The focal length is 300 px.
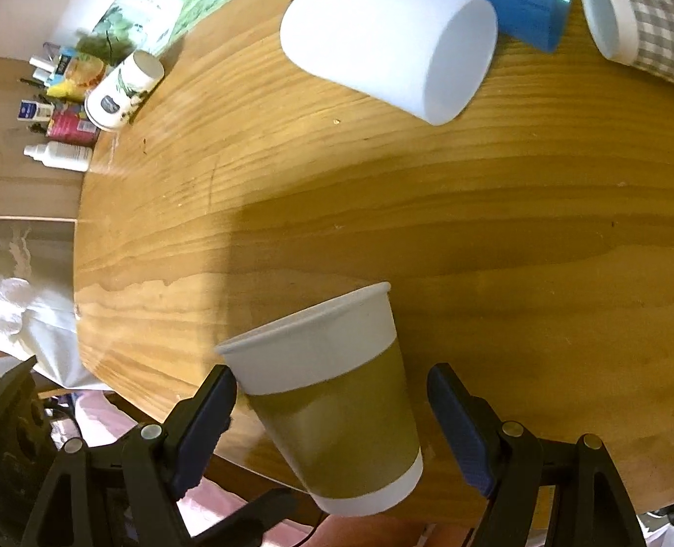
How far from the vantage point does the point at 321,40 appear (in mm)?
104

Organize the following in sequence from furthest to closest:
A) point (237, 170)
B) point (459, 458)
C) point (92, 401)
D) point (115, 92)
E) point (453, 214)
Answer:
point (92, 401)
point (115, 92)
point (237, 170)
point (453, 214)
point (459, 458)

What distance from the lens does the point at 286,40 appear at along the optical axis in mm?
118

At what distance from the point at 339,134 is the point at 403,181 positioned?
45 millimetres

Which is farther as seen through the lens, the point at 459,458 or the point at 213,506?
the point at 213,506

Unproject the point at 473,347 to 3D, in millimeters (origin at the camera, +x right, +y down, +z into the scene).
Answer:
(61, 32, 122)

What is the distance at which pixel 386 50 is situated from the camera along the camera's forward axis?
0.09m

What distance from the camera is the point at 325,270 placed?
15.5cm

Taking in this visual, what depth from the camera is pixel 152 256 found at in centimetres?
23.5

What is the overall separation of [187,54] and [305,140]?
8.88 inches

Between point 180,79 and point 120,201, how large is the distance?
152mm

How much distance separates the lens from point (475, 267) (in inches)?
4.83

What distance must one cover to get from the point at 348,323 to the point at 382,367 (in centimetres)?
2.2

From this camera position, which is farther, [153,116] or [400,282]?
[153,116]

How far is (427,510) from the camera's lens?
0.13m

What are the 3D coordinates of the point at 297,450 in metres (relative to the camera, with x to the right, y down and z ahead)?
(-0.015, 0.066, 0.099)

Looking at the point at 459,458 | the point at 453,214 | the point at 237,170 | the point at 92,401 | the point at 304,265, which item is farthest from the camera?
the point at 92,401

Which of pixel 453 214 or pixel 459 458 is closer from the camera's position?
pixel 459 458

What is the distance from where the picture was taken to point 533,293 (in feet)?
0.36

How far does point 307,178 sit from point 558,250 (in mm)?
131

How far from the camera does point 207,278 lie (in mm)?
198

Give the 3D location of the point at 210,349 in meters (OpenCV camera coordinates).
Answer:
(-0.090, 0.054, 0.197)
